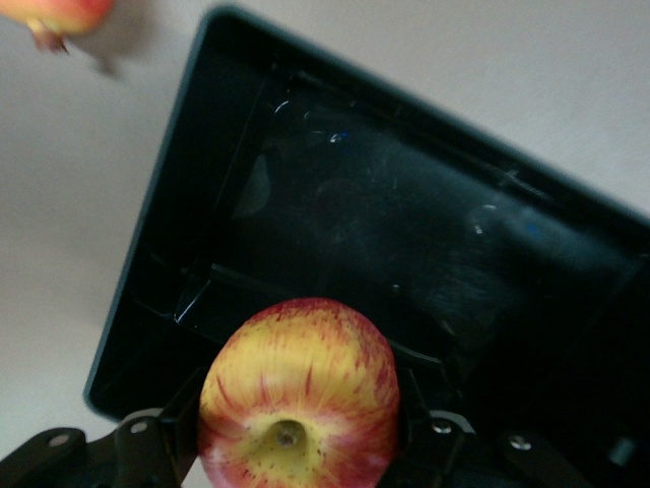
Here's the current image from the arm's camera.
Question: How far would I have to move to get from the spot at pixel <385, 403> to the box at pixel <406, 224> in a straight line in cm? Just the number.
Answer: 20.2

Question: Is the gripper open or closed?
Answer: Closed around an apple

Question: What's the as-the-crow-flies distance from the point at pixel <300, 398> to the spot at pixel <432, 45> in cm? Just the number.
Answer: 25.4

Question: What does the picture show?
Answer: A gripper holds a red and yellow apple over a black plastic bin on a pale surface, with part of another reddish fruit at the top left.

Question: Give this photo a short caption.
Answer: Gripper holding an apple above a black bin

